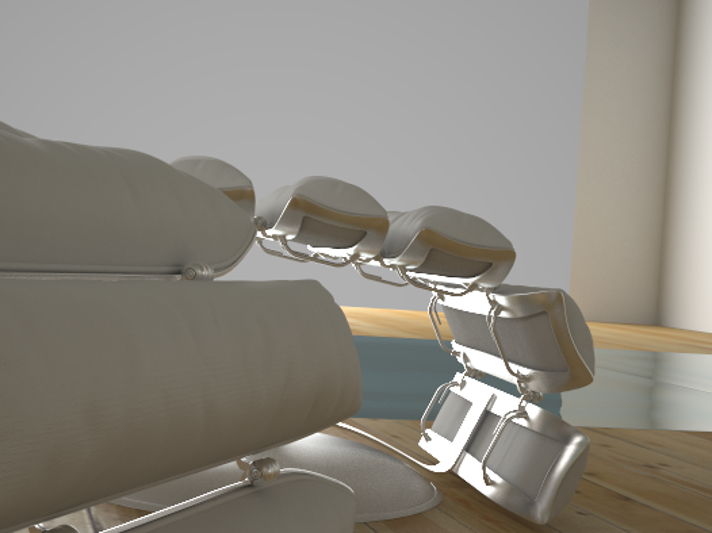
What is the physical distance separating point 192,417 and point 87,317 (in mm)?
109

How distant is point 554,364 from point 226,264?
624mm

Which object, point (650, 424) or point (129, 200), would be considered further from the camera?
point (650, 424)

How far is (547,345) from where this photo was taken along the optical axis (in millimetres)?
1505

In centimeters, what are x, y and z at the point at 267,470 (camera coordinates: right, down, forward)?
(-7, 15, 89)

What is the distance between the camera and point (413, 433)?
2.26m

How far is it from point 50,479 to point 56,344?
6 centimetres

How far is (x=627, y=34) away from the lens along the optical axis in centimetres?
814

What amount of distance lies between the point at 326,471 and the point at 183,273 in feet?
2.24

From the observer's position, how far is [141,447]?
2.08 ft

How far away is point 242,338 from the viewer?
2.54 feet

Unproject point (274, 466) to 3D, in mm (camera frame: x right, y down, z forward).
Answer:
(-62, 151, 905)

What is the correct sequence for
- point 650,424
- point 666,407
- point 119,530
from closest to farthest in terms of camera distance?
1. point 119,530
2. point 650,424
3. point 666,407

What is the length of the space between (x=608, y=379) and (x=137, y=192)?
9.99 ft

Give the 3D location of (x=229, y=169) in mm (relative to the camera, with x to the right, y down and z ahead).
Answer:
(-151, -116, 1425)

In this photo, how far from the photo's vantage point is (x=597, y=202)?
8.11 metres

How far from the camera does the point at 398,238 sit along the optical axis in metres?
1.55

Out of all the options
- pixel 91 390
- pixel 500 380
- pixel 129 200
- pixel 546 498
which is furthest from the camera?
pixel 500 380

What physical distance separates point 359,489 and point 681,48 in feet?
23.7

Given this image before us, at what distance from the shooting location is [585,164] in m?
8.08

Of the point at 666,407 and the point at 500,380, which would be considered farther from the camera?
the point at 500,380

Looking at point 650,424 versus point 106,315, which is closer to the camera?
point 106,315

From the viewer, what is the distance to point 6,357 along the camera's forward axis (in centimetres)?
54
